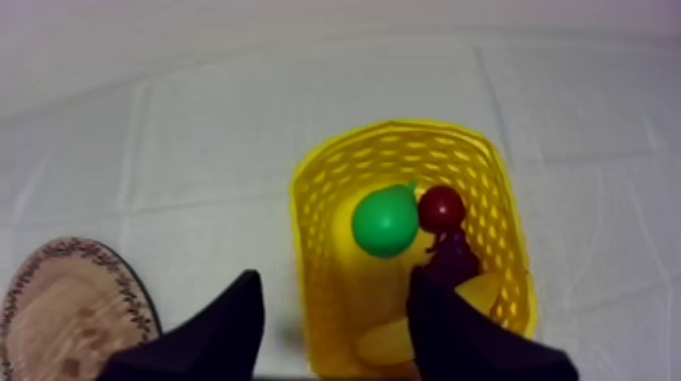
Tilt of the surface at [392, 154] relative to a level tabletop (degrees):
81°
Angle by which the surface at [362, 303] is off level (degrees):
2°
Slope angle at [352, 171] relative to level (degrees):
82°
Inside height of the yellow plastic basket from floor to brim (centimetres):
10.1 centimetres
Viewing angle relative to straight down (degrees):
21°
